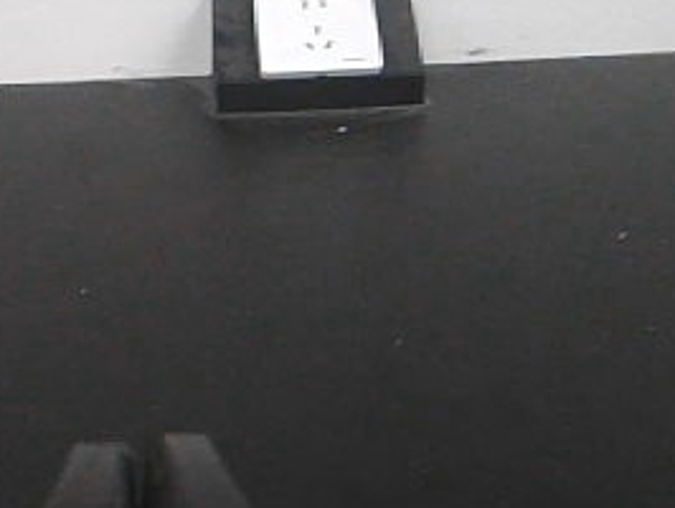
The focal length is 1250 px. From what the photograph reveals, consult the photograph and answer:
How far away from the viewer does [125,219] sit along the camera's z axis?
0.726 meters

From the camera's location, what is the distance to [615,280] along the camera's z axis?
26.24 inches

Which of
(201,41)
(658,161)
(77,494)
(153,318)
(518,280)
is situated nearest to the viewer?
(77,494)

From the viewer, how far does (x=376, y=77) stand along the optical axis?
881mm

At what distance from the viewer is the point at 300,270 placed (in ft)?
2.205

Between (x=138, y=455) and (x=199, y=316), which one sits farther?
(x=199, y=316)

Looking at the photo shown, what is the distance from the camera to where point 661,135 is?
0.847 meters

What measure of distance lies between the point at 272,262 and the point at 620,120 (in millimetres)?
306

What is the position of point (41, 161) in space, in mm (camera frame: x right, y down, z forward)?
(-192, -61, 802)

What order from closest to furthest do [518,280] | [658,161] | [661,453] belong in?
[661,453] < [518,280] < [658,161]

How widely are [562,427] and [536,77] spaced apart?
0.448 metres

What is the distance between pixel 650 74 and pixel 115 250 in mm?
450

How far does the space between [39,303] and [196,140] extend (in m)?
0.232

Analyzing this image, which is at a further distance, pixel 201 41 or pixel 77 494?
pixel 201 41

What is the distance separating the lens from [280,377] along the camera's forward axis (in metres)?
0.577

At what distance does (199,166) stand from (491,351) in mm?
271

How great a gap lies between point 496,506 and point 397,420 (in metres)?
0.064

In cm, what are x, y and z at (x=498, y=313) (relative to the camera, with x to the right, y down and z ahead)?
(7.7, 2.9, 63.3)

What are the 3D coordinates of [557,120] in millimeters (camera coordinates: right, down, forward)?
(144, -90, 870)

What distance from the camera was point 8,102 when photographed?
900 millimetres

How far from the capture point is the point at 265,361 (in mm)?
588

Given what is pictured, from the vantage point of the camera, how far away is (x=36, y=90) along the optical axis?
92.4cm

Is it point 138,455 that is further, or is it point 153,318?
point 153,318
